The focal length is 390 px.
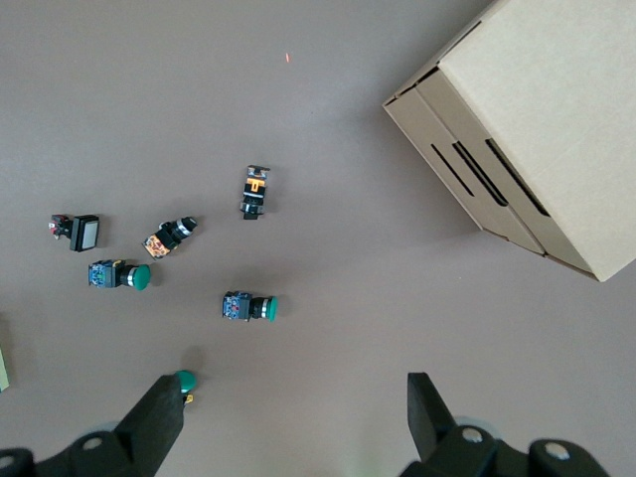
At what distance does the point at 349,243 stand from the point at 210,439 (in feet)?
1.356

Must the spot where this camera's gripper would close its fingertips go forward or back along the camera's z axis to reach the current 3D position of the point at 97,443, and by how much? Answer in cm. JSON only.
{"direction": "back", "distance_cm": 6.1}

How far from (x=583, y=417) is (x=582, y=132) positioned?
58.0cm

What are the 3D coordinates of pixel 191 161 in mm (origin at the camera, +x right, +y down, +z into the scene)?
(-187, -114, 555)

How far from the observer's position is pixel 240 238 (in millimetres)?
581

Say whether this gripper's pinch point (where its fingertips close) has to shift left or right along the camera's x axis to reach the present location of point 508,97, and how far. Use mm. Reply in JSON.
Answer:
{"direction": "right", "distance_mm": 161}

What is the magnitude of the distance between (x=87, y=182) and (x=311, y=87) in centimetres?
35.2

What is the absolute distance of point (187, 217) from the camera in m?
0.557

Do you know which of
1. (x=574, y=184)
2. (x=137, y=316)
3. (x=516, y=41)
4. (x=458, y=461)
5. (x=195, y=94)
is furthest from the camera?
(x=137, y=316)

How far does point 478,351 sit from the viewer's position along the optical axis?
62.8 centimetres

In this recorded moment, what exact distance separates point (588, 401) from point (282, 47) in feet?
2.482

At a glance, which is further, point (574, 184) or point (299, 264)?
point (299, 264)

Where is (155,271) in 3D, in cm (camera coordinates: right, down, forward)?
(-25.3, 4.9, 58.8)

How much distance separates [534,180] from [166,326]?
0.544 m

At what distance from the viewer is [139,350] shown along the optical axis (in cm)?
61.5

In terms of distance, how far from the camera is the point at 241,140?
0.550 metres

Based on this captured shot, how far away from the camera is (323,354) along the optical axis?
623 millimetres

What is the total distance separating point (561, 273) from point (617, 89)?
37.6 centimetres

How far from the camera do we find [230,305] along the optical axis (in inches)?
22.56

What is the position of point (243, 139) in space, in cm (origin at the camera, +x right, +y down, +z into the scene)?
(-10.9, -14.4, 55.0)

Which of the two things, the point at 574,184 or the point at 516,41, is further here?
the point at 574,184

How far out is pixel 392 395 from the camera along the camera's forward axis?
641 millimetres

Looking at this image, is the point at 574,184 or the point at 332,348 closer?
the point at 574,184

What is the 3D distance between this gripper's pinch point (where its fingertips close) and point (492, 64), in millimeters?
281

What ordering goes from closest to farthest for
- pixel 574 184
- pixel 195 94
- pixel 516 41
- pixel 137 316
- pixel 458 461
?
pixel 458 461 → pixel 516 41 → pixel 574 184 → pixel 195 94 → pixel 137 316

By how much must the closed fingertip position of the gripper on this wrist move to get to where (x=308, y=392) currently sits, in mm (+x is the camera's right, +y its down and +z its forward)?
(-9, 193, 473)

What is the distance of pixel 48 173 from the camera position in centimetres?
55.4
